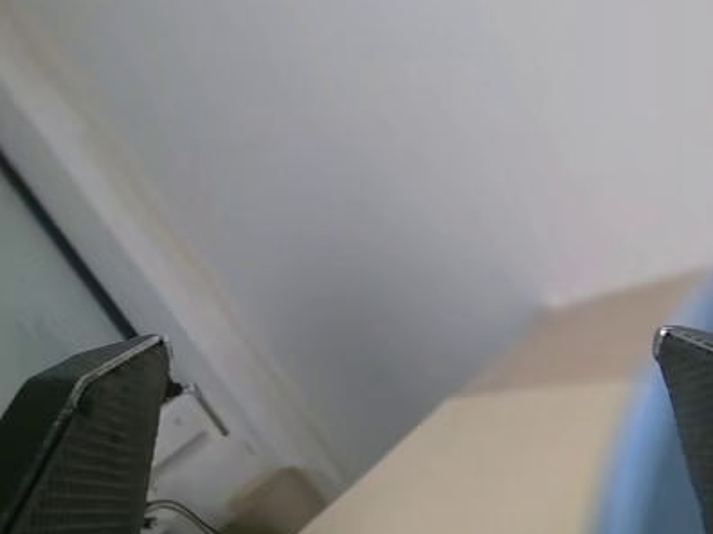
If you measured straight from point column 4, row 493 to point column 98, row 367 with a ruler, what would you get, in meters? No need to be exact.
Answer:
0.02
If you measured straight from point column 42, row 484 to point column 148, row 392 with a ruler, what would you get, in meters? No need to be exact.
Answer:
0.03
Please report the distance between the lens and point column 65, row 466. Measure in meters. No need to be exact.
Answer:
0.07
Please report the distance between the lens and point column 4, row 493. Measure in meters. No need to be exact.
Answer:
0.06
